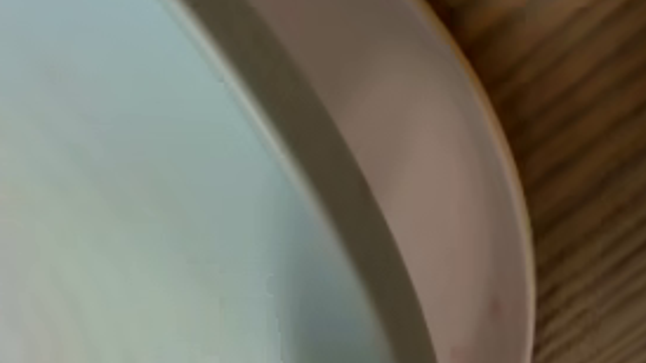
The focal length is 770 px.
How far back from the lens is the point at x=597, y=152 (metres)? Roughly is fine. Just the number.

0.16

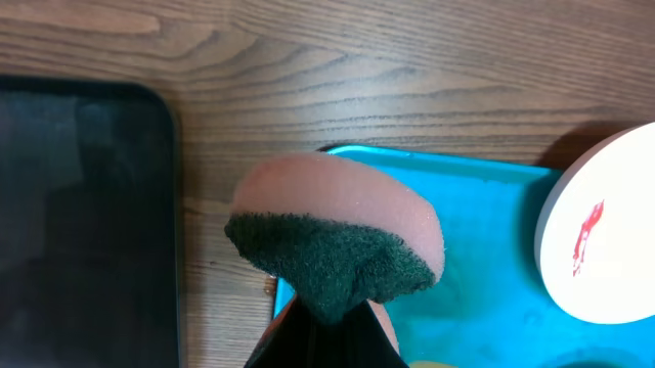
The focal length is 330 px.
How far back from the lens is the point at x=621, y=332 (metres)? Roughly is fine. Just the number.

0.33

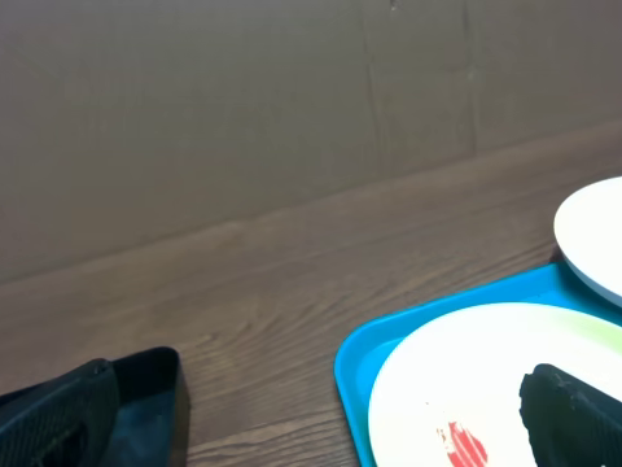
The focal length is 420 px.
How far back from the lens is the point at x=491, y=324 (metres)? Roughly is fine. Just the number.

0.31

